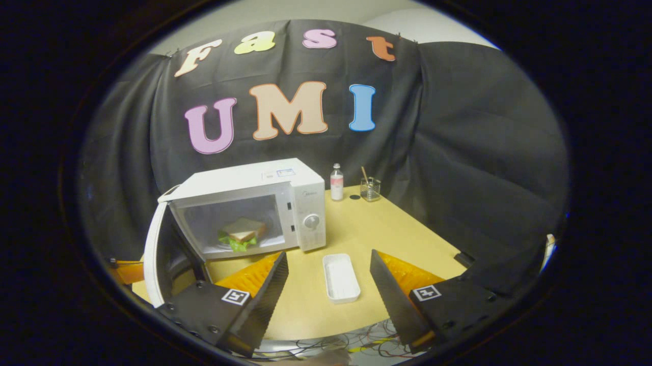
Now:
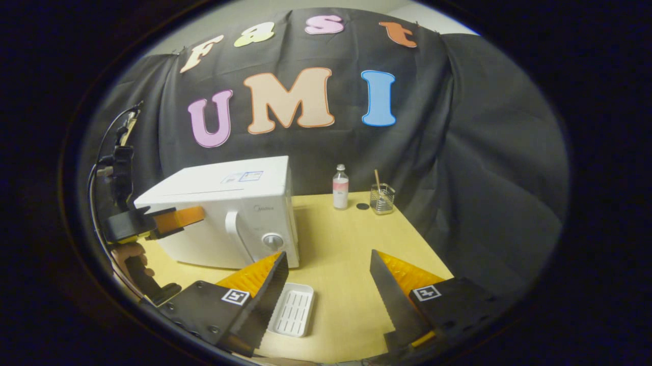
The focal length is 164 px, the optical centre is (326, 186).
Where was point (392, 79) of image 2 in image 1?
[373, 91]
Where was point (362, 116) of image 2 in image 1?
[349, 123]
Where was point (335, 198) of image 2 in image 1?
[333, 191]
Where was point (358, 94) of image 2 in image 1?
[347, 104]
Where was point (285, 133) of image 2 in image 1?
[286, 139]
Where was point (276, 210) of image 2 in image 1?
[318, 194]
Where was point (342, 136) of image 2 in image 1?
[333, 141]
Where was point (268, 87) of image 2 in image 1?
[272, 97]
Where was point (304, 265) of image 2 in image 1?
[329, 243]
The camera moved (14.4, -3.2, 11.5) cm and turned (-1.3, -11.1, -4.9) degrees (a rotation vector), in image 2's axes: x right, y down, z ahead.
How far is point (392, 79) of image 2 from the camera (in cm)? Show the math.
In image 1: (373, 91)
Lens distortion: too large to triangulate
Depth ≈ 51.8 cm
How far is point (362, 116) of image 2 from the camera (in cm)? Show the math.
In image 1: (349, 123)
Lens distortion: too large to triangulate
Depth ≈ 60.8 cm
